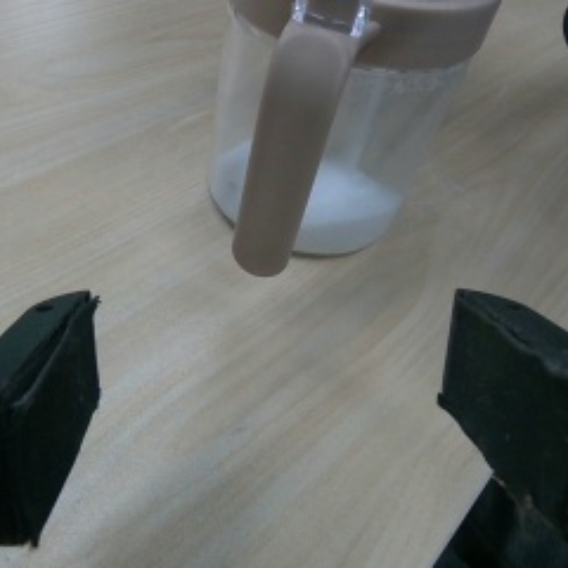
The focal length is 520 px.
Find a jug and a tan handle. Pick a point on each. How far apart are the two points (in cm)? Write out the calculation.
Jug: at (341, 67), depth ≈ 11.8 cm
Tan handle: at (313, 53), depth ≈ 11.7 cm
Offset in the image plane ≈ 0.7 cm
Depth offset = 11.8 - 11.7 = 0.1 cm
Distance = sqrt(offset in the image plane^2 + depth offset^2) = sqrt(0.7^2 + 0.1^2) = 0.7 cm
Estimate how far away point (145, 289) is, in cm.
17.9
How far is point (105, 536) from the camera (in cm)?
12.6
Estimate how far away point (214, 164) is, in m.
0.20
